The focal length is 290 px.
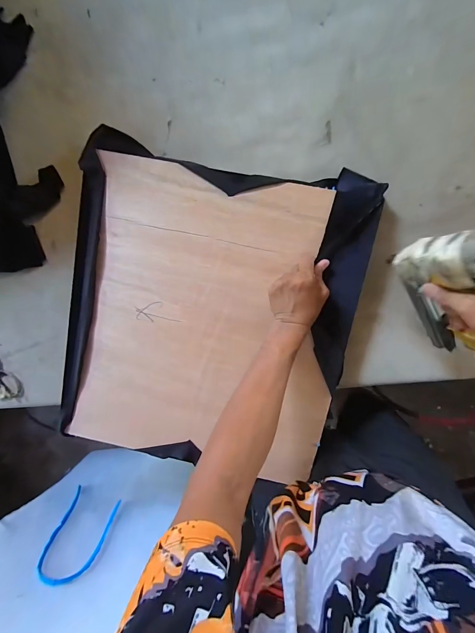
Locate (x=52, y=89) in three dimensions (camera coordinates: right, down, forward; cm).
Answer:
(-36.0, -44.2, 56.0)

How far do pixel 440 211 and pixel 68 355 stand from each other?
741 mm

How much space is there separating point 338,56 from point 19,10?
60.6 centimetres

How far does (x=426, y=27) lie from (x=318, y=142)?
228 mm

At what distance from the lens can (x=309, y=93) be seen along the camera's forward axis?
0.506 m

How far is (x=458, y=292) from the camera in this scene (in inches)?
14.00

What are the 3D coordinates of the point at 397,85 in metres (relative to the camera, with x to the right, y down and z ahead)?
(0.270, -0.390, 0.485)

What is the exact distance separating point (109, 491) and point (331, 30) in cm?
171.1

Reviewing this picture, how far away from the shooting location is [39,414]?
1526 mm

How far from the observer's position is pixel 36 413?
59.72 inches

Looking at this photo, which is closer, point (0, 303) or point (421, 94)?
point (421, 94)

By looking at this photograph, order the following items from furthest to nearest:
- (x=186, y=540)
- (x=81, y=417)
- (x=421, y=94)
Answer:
(x=81, y=417) → (x=421, y=94) → (x=186, y=540)

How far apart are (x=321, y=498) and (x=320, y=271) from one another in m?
0.329

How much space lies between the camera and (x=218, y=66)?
51.8 cm

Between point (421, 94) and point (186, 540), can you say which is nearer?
point (186, 540)

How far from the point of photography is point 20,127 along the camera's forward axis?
1.836ft

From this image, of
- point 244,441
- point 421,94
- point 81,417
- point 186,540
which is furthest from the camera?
point 81,417

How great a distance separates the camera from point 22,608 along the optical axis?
87.4cm

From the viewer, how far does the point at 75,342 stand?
0.564 metres

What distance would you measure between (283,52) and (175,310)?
499 mm

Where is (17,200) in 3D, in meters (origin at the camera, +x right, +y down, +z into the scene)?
(-0.454, -0.238, 0.593)

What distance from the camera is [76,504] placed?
1206 millimetres

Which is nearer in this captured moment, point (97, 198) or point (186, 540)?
point (186, 540)
